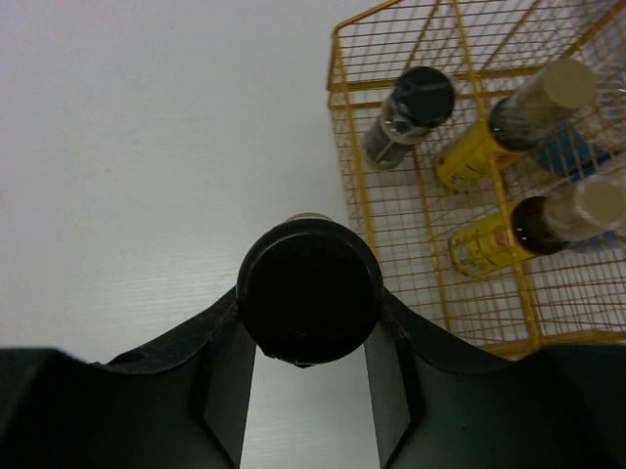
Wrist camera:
the blue label @ (567, 156) depth value (millimetres): 263
the black-capped jar @ (411, 115) depth value (millimetres): 234
point (517, 92) depth value (millimetres): 216
point (245, 18) depth value (millimetres): 405
point (94, 20) depth value (millimetres): 400
point (444, 350) depth value (millimetres): 78
real distance the blue label @ (567, 156) to the black-capped jar @ (411, 115) (millimetres): 122
distance from camera to point (444, 144) (millimetres): 378
